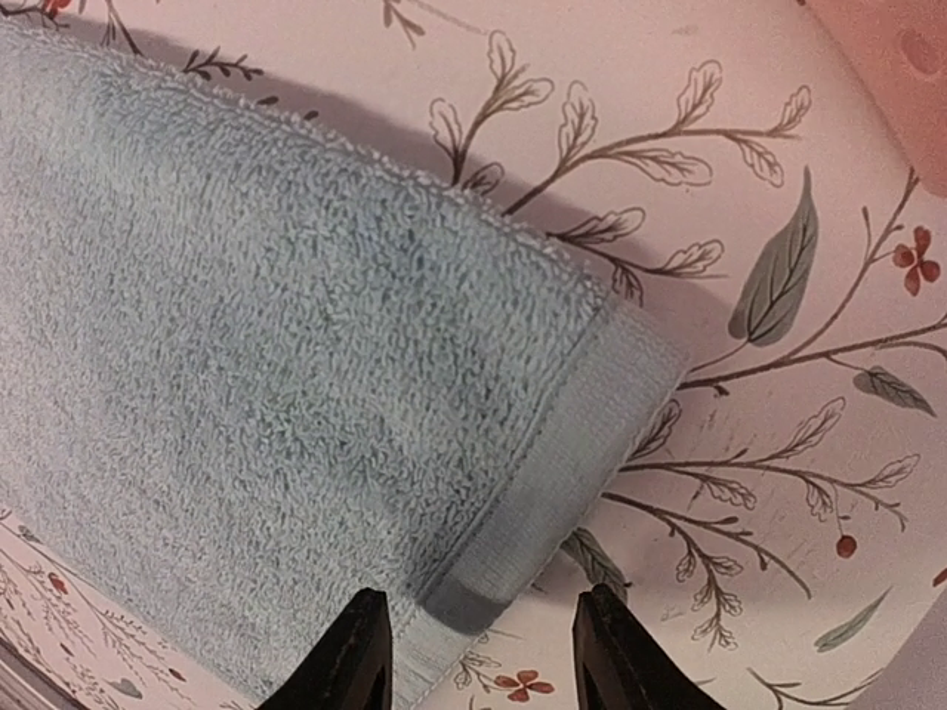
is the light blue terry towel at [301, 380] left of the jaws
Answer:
yes
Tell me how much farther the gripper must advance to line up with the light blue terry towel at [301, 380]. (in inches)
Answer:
0.8
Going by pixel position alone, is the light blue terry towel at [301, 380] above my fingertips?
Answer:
yes
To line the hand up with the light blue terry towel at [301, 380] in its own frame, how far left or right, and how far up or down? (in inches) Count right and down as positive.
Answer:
-1.4, -1.6
